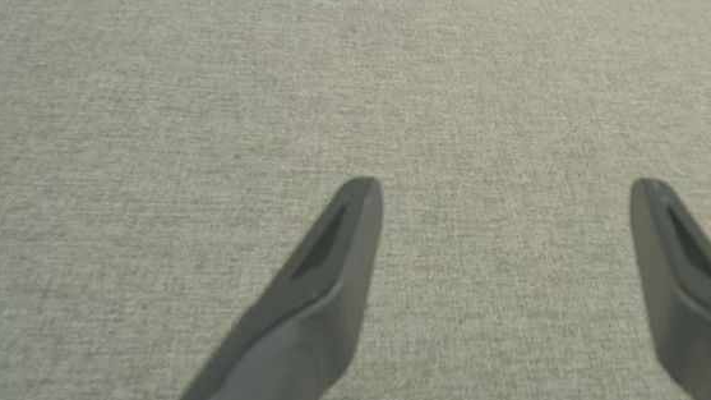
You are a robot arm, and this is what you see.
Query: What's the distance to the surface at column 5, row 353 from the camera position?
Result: 14.6 cm
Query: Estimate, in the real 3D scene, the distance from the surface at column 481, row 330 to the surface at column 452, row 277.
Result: 1.6 cm
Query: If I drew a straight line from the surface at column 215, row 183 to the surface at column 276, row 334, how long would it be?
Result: 10.4 cm
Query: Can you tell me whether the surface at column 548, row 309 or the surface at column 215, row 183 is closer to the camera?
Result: the surface at column 548, row 309
